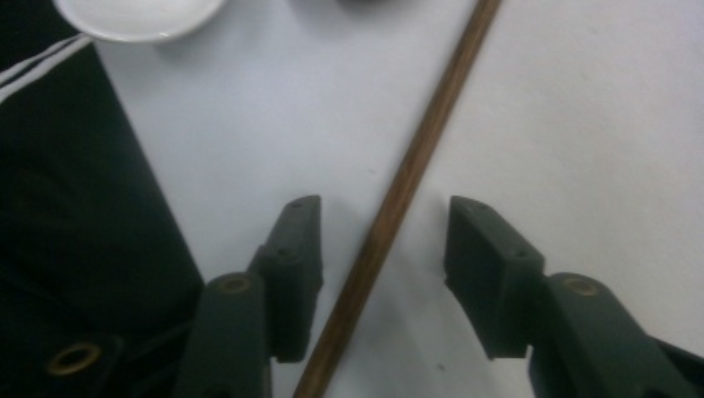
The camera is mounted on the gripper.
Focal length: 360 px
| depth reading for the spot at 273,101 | 0.11 meters. |
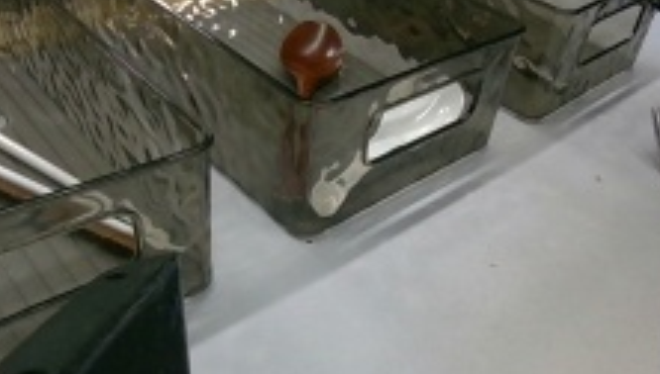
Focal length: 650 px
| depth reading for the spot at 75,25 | 0.31 meters. |
